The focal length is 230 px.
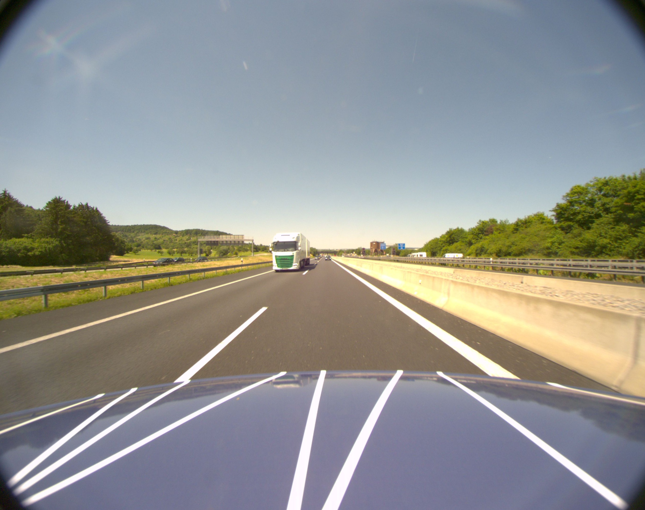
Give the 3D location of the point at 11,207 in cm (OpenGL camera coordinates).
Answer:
(-7403, 1182, -5372)

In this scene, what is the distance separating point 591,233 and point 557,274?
25.4 meters

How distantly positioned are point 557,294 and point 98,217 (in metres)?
113

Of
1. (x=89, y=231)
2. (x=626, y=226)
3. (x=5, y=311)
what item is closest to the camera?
(x=5, y=311)

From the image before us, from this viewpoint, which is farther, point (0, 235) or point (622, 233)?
point (0, 235)

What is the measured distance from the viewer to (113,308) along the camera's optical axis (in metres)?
8.03

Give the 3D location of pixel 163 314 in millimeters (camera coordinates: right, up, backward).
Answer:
(-4835, -1712, -6848)

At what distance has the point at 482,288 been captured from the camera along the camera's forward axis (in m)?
6.39

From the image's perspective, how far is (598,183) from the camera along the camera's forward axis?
3791 centimetres

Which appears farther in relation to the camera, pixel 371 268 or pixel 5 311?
pixel 371 268

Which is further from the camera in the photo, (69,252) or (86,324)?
(69,252)

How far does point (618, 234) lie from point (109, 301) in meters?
55.2

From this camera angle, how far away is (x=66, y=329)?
568cm

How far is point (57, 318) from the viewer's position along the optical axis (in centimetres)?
685

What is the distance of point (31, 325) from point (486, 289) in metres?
12.5

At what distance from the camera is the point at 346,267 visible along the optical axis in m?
27.1

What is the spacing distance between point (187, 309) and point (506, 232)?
76283mm

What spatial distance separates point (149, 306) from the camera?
8014mm

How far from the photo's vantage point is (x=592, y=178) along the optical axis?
3954 centimetres

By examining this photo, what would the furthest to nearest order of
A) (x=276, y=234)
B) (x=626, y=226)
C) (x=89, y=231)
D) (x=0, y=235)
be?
(x=89, y=231), (x=0, y=235), (x=626, y=226), (x=276, y=234)

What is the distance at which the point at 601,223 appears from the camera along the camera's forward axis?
3516cm

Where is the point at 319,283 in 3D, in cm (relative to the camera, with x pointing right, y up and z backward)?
(-25, -150, -1315)

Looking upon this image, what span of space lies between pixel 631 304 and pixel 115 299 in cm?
1596
